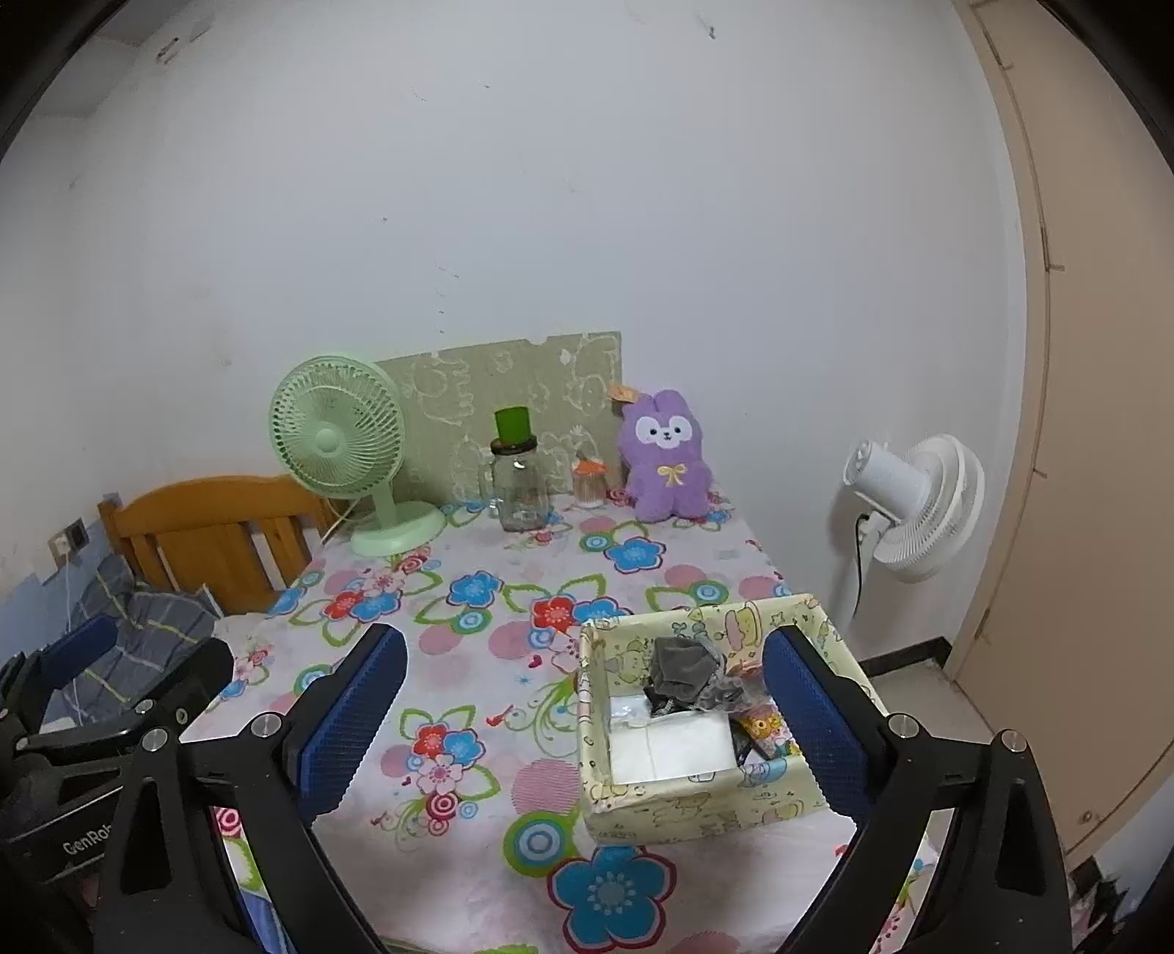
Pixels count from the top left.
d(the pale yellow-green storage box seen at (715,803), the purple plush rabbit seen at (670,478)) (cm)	50.7
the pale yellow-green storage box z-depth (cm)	21.3
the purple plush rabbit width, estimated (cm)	11.8
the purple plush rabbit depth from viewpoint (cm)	67.1
